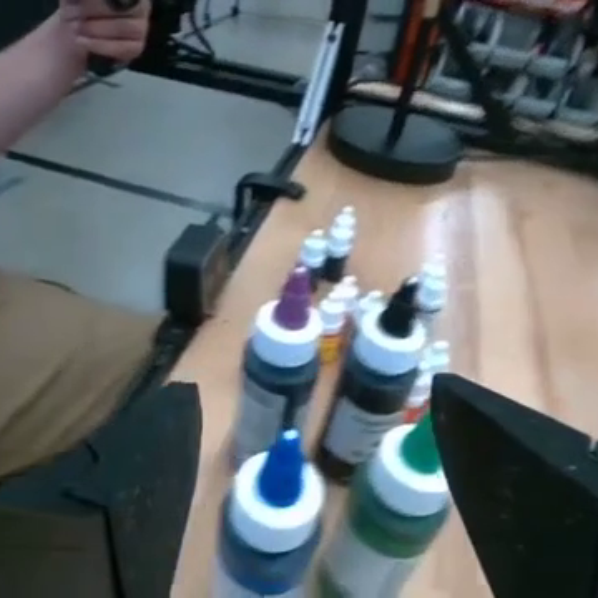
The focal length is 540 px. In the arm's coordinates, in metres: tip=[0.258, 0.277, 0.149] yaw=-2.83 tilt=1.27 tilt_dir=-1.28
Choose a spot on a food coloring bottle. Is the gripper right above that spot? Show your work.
Food coloring bottle: at (281, 362)
Going straight down, the gripper lands at: (284, 587)
Offset right in the image ≈ -0.001 m
Offset up in the image ≈ 0.085 m
Image right, in the arm's axes = (cos(yaw), sin(yaw)) = (cos(-2.83), sin(-2.83)) = (-0.952, -0.307)
Image up, in the arm's axes = (-sin(yaw), cos(yaw)) = (0.307, -0.952)
Move = offset right × image right + offset up × image up = -0.001 × (-0.952, -0.307) + 0.085 × (0.307, -0.952) = (0.027, -0.081) m
Goal = tip + move = (0.258, 0.277) + (0.027, -0.081) = (0.285, 0.196) m
Length of the move = √(0.027² + (-0.081)²) = 0.085 m
Lined up (within 0.02 m)? 0.085 ≥ 0.02, so no
